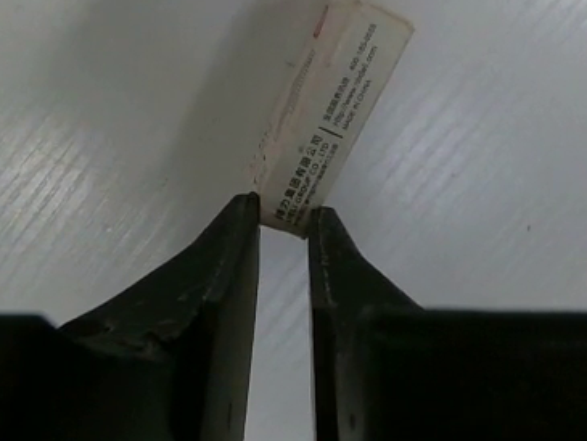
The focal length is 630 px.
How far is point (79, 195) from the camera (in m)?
0.163
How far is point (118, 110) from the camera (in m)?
0.159
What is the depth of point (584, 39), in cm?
17.5
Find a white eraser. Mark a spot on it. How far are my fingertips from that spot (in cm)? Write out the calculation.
Where the fingertips would meet: pixel (283, 218), depth ≈ 14.9 cm
White eraser: pixel (353, 52), depth ≈ 13.4 cm
Ahead = object depth − fingertip depth = 13.4 − 14.9 = -1.5 cm
Right of the fingertips ≈ 1.5 cm
Down from the fingertips ≈ -3.7 cm
Total distance = √(ahead² + right² + down²) = √((-1.5)² + 1.5² + (-3.7)²) = 4.3 cm
